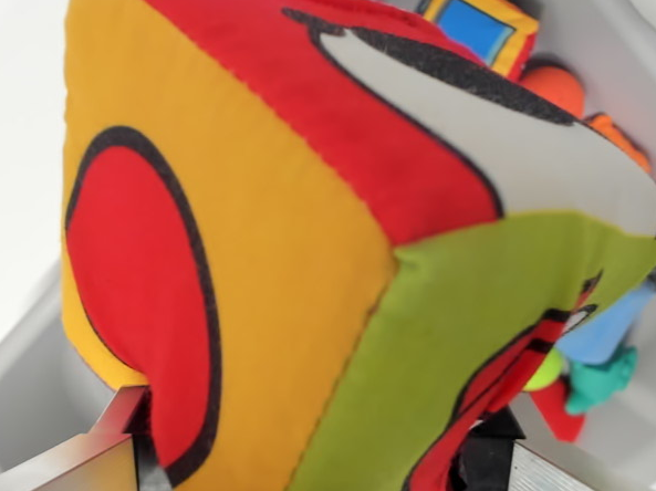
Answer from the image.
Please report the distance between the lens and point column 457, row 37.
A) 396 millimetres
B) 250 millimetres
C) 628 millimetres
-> A
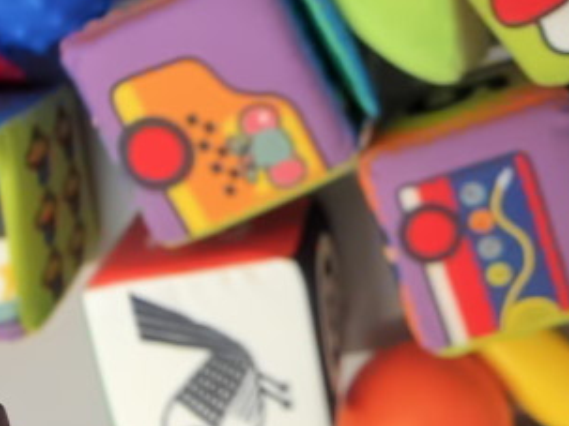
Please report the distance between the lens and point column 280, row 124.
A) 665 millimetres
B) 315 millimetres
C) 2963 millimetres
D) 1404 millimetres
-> B
